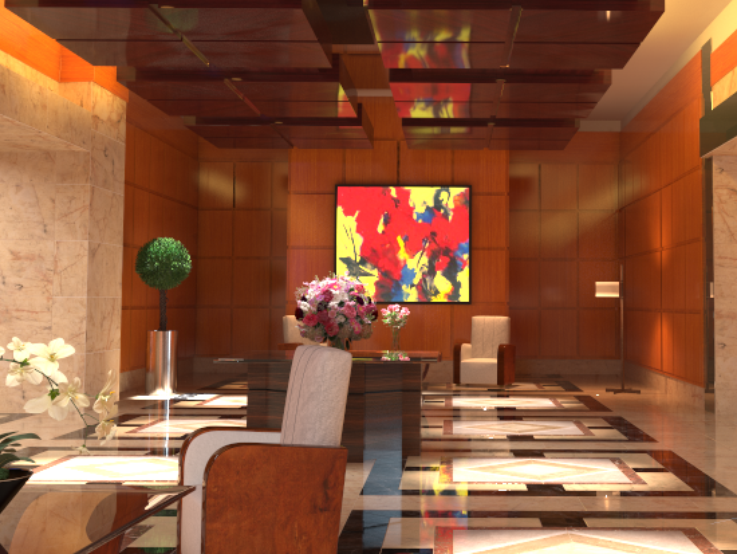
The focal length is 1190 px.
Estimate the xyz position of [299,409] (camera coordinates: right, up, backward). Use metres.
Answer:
(-0.29, -0.56, -5.07)

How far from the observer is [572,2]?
8478mm

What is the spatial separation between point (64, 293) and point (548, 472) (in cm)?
657

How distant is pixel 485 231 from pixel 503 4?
8.84 meters

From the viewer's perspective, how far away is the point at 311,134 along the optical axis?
49.8 feet

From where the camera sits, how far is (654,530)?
6.06m

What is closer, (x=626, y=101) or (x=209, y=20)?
(x=209, y=20)

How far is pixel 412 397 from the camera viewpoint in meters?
9.06

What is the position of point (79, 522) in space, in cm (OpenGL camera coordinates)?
(-87, -74, -369)

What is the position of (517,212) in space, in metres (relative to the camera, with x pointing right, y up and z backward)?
(2.46, 1.06, -19.38)

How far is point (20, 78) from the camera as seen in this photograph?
10.8 m

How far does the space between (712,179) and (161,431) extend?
6196 mm

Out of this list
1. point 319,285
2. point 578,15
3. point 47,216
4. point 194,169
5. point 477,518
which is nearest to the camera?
point 477,518

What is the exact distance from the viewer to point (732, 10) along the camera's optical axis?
11499 millimetres

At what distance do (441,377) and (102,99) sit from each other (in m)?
6.62

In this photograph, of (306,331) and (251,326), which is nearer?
(306,331)

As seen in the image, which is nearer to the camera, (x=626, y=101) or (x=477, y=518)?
(x=477, y=518)

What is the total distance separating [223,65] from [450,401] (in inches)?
203

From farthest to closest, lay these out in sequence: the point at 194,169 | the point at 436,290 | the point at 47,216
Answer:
the point at 194,169 > the point at 436,290 > the point at 47,216

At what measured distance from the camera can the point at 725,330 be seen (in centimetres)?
1234

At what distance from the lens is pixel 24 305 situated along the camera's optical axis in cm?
1287

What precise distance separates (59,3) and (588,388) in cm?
971

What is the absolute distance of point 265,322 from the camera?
64.4 ft
